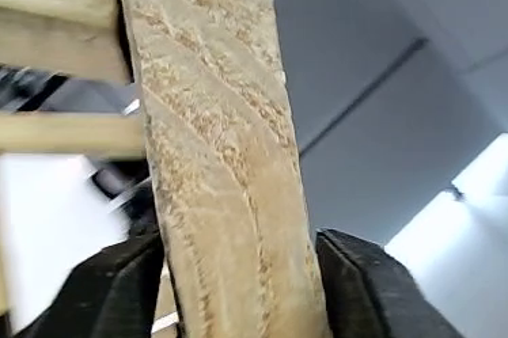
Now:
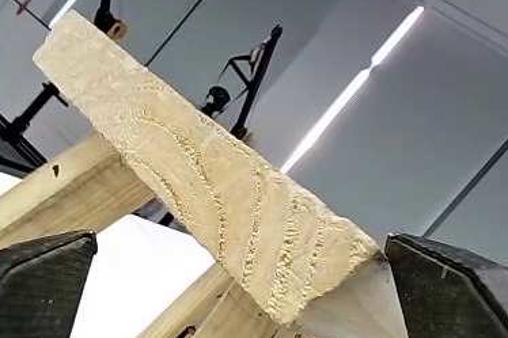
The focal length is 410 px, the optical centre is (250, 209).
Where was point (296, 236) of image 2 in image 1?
moved
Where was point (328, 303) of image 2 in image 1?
moved
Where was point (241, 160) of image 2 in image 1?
moved
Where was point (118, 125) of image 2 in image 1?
moved
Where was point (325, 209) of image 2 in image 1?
moved
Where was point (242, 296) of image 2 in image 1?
moved
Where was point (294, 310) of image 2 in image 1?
moved
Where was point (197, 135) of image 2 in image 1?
moved
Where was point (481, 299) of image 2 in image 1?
on the gripper
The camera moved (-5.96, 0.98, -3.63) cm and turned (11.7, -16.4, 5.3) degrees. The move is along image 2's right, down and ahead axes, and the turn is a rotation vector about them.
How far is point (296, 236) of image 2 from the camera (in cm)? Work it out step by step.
Same point in image 1: it moved, so can't triangulate
Depth ≈ 9.3 cm
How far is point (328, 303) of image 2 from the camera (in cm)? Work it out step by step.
Same point in image 1: it moved, so can't triangulate
Depth ≈ 9.2 cm
